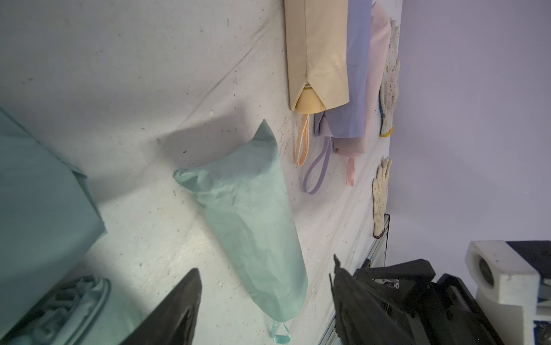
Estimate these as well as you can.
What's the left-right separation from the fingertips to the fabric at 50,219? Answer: 9.1 cm left
